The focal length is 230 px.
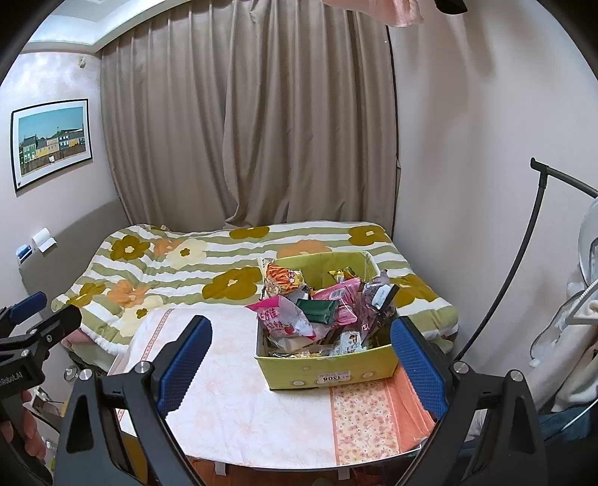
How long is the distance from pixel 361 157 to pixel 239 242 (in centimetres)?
99.2

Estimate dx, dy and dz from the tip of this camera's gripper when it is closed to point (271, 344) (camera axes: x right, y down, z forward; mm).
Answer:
(-50, 125, 269)

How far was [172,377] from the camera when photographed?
0.072 m

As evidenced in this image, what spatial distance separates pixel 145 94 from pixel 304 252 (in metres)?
1.593

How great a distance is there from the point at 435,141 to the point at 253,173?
1135 mm

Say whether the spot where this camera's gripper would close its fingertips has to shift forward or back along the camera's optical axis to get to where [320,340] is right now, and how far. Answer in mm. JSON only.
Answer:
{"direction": "forward", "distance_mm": 255}

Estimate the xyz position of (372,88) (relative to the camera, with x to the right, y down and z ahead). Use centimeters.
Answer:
(45.5, -104.1, 109.4)

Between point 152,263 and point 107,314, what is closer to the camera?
point 107,314

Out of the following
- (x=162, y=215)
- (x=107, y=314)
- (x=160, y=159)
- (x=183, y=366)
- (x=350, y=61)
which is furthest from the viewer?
(x=162, y=215)

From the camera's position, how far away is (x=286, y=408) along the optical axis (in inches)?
13.77

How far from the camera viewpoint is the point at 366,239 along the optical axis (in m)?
1.316

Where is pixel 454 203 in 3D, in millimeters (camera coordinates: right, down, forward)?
(704, -237, 848)

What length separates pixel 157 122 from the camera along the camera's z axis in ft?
3.892

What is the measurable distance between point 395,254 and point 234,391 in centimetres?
102.7

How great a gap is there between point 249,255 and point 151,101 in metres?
1.335

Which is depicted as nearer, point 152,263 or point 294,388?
point 294,388

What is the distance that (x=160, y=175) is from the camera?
4.654ft

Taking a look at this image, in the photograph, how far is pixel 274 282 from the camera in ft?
1.445

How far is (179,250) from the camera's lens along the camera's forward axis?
1278mm

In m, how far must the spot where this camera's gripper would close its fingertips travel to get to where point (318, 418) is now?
0.322

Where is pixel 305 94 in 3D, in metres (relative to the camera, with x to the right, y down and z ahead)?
(0.039, -0.983, 1.147)

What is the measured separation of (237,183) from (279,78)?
2.400 ft

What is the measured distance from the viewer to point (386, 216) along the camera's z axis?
1591 millimetres

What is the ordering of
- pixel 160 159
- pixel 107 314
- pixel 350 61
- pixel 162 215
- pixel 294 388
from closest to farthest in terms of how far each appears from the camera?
1. pixel 294 388
2. pixel 107 314
3. pixel 350 61
4. pixel 160 159
5. pixel 162 215

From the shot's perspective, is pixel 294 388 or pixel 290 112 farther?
pixel 290 112

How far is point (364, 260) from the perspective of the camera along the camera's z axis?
0.574 meters

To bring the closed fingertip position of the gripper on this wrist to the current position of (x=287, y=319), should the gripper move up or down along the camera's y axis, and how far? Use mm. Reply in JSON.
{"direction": "down", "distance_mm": 67}
